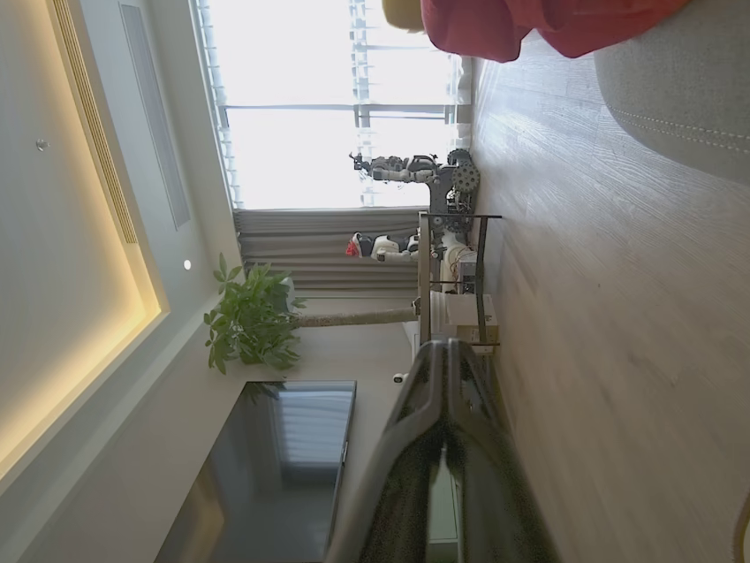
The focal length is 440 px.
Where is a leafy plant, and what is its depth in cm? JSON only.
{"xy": [253, 322], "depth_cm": 370.7}
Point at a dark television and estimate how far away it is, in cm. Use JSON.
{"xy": [261, 501], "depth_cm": 234.6}
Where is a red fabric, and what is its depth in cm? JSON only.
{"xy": [590, 6], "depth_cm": 27.8}
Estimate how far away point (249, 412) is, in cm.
292.1
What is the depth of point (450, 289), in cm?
302.3
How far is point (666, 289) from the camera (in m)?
0.887
